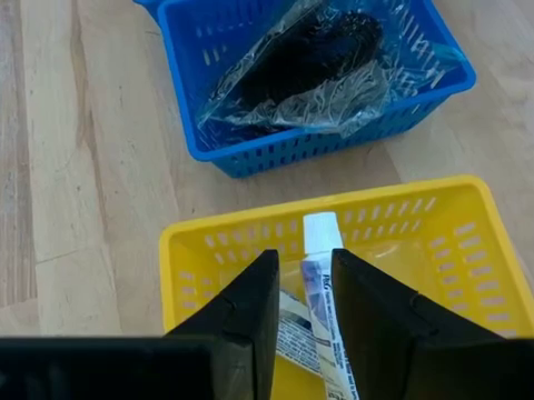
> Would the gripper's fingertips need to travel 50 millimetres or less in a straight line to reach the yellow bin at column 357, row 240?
No.
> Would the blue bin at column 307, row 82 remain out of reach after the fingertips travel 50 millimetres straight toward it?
Yes.
